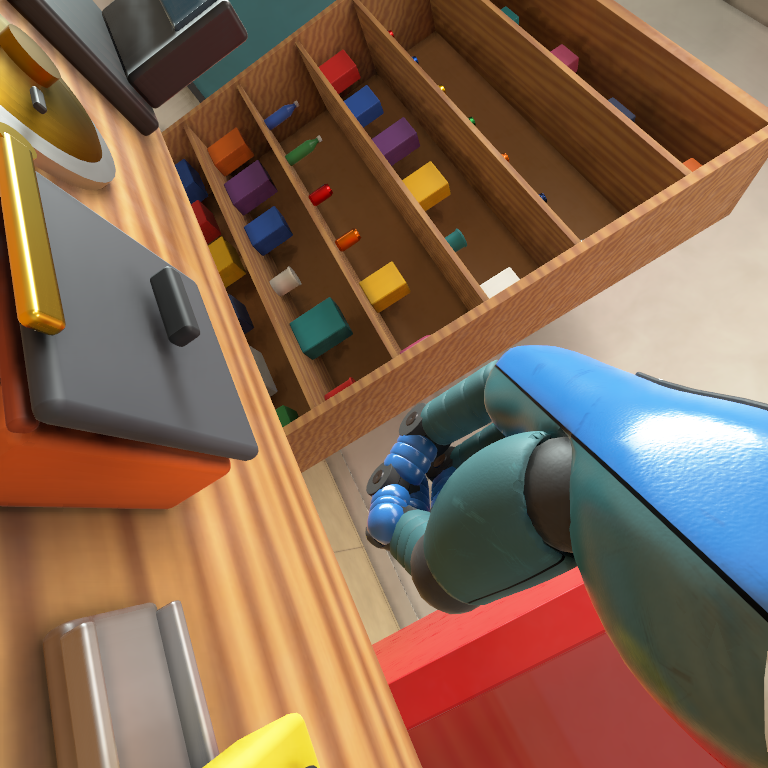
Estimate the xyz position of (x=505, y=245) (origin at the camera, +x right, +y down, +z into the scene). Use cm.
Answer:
(58.1, -66.2, 205.2)

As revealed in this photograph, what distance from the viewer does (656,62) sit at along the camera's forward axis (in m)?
1.67

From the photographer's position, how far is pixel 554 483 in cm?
7.8

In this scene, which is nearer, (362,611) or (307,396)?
(307,396)

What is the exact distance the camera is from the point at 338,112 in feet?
7.47

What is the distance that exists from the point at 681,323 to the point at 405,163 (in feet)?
6.03

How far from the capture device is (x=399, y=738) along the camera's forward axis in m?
0.34

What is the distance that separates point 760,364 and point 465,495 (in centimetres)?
301.5

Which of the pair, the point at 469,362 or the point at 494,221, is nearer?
the point at 469,362

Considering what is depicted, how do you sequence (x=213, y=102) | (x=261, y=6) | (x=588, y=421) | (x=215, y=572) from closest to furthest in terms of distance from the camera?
(x=588, y=421)
(x=215, y=572)
(x=213, y=102)
(x=261, y=6)

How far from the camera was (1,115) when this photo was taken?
0.987 feet

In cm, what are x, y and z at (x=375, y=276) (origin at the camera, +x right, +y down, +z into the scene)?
(-3.8, -47.7, 190.5)

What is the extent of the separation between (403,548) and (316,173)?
2790 mm

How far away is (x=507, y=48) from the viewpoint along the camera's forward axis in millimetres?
2006

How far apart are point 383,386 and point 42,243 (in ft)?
4.92

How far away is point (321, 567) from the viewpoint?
1.252 feet

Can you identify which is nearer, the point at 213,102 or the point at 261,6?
the point at 213,102

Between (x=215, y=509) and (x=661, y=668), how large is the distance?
0.29 m

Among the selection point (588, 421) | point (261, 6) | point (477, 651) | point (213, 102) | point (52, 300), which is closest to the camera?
point (588, 421)

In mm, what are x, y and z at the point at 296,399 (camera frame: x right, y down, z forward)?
(-441, 78, 2164)

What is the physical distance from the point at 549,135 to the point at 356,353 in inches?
55.96

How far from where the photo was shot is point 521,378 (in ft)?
0.36

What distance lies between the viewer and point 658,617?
0.06 metres
